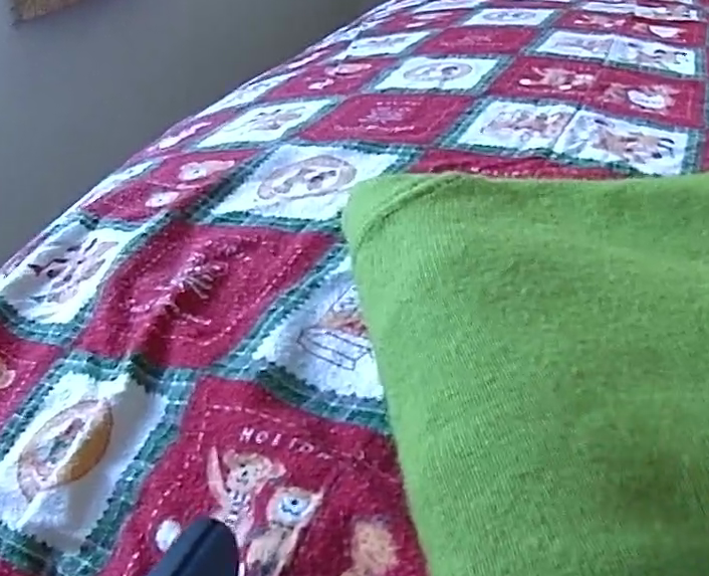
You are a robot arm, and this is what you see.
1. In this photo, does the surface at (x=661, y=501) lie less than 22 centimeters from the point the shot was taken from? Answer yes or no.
yes
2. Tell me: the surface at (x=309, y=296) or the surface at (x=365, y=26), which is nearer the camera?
the surface at (x=309, y=296)
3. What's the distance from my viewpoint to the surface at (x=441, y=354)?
15.3 centimeters
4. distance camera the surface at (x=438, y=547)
11.4 centimeters
